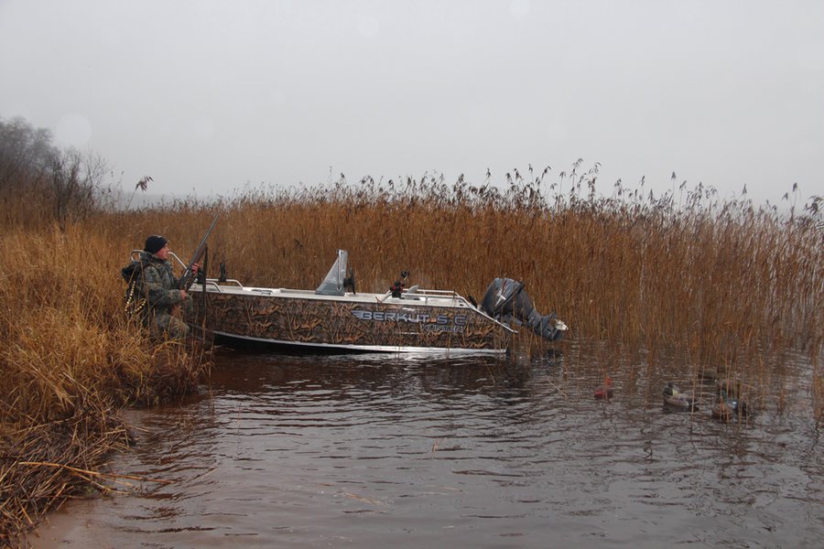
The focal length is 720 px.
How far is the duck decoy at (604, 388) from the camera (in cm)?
710.9
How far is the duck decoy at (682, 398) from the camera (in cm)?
680.9
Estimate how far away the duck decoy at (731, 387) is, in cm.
677.3
